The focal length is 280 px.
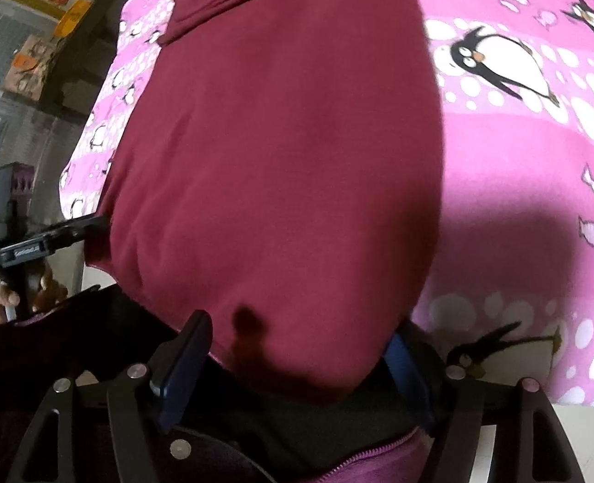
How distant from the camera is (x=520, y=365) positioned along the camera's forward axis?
7.6cm

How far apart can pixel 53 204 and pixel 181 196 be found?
254.6cm

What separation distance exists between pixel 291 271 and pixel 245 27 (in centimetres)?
22.4

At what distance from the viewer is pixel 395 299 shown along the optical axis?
0.10 m

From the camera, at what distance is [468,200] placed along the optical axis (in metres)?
0.09

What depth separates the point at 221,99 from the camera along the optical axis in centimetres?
18.9

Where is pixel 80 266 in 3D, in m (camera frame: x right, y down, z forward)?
(-1.794, 0.210, 1.831)

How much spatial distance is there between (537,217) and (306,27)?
181mm

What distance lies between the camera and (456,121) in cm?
9.8

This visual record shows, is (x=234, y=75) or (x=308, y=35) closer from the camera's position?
(x=308, y=35)

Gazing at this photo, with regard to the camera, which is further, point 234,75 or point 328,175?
point 234,75

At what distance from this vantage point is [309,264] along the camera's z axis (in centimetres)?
12.1

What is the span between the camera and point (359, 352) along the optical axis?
10.4 cm

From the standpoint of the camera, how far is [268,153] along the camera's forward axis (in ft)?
0.48

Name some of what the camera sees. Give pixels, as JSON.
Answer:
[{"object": "purple zipped jacket", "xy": [346, 479]}, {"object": "dark cabinet", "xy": [84, 42]}]

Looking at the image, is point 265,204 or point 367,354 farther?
point 265,204

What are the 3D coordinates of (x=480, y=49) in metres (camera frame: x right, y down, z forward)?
(0.091, -0.094, 0.093)

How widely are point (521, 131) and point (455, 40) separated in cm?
6.1
